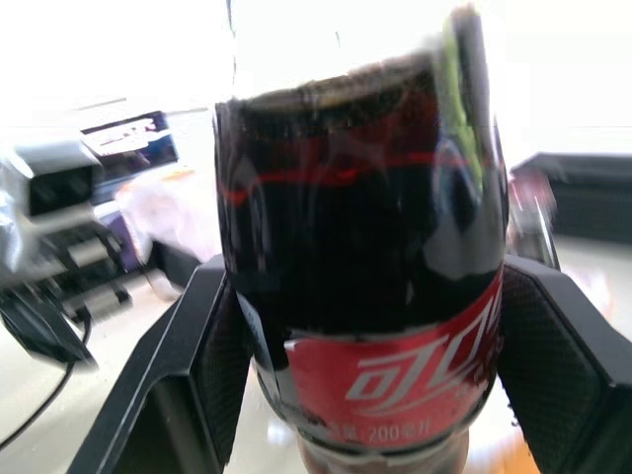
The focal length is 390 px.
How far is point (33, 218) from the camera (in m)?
0.198
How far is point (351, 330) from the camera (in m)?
0.058
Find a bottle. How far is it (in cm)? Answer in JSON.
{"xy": [391, 367], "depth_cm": 6.0}
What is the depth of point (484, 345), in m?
0.067
